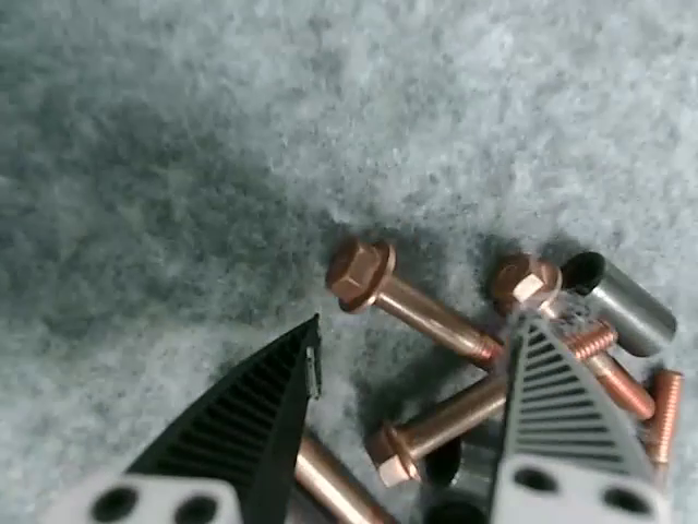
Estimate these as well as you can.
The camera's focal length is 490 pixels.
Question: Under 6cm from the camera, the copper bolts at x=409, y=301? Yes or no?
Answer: No.

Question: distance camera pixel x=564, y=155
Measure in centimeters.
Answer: 14.2cm or so.

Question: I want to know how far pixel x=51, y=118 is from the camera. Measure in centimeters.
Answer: Estimated at 10.9cm.

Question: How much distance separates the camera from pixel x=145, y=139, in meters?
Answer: Pixel x=145, y=139 sits about 0.114m away.

